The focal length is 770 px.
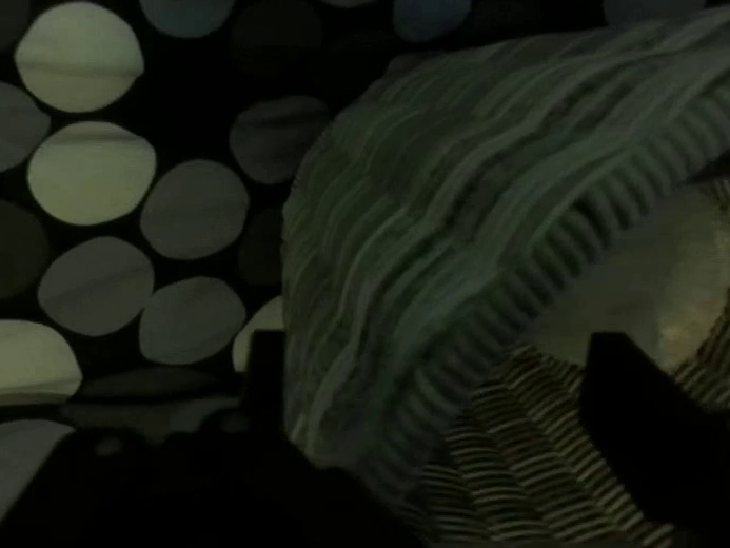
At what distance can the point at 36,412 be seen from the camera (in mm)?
409

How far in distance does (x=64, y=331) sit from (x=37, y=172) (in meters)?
0.09

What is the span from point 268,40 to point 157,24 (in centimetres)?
5.1

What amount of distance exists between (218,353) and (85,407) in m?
0.08

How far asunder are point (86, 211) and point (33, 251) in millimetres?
35

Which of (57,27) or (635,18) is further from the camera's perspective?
(635,18)

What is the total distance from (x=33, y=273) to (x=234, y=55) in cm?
14.9

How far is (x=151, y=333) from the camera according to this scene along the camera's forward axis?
0.41 m

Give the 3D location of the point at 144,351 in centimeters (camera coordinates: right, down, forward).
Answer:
(-12.0, 4.2, 41.2)

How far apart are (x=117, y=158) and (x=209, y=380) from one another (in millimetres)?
135

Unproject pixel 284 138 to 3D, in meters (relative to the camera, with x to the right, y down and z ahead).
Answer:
(-0.040, -0.067, 0.383)

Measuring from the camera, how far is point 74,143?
1.183 feet

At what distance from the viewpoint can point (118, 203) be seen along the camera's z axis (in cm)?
37.7

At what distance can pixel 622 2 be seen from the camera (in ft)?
1.29

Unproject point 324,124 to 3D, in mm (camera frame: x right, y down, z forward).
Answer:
(-20, -74, 386)

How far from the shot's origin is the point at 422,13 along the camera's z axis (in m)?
0.37

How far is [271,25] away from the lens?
36.0 cm

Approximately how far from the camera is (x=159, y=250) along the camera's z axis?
39.2cm

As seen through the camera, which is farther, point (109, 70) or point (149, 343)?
point (149, 343)

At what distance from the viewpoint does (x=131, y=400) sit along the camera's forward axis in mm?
421
